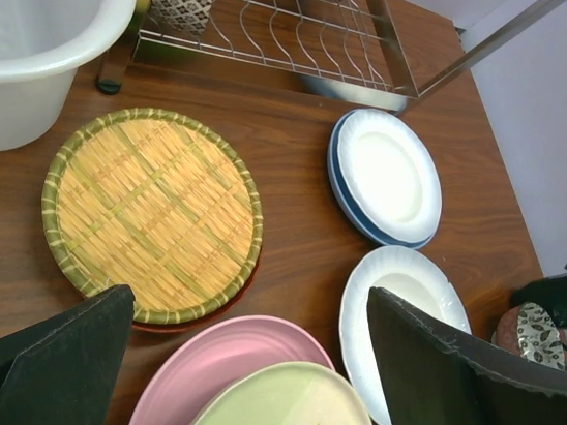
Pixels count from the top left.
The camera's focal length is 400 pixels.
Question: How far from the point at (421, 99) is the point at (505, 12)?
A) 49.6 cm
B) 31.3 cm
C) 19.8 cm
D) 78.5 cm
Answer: A

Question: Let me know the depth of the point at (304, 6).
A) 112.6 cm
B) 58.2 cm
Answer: B

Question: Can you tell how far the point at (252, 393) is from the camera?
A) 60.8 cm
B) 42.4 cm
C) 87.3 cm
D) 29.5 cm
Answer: D

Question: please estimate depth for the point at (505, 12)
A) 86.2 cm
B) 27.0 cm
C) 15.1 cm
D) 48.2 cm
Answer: A

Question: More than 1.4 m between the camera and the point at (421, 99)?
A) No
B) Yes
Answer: A

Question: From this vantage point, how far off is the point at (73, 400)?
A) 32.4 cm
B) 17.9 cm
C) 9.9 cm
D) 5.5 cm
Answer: C

